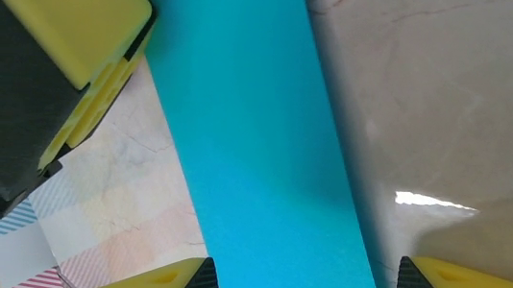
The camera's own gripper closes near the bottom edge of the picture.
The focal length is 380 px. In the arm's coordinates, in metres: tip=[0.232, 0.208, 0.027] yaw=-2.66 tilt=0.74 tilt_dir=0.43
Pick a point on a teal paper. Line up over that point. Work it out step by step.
Teal paper: pixel (233, 60)
Where the gripper would land: (349, 241)
Gap right in the image ≈ -0.044 m
Gap up in the image ≈ 0.045 m
Image right, in the arm's axes = (cos(yaw), sin(yaw)) = (cos(-2.66), sin(-2.66)) = (-0.886, -0.463)
Image up, in the arm's axes = (-sin(yaw), cos(yaw)) = (0.463, -0.886)
Move = gap right · image right + gap up · image up = -0.044 · (-0.886, -0.463) + 0.045 · (0.463, -0.886) = (0.060, -0.019) m
Target = tip + move = (0.232, 0.208) + (0.060, -0.019) = (0.292, 0.189) m
Distance to move = √(0.060² + (-0.019)²) = 0.063 m
Lined up before the move (within 0.02 m)? 0.063 ≥ 0.02, so no
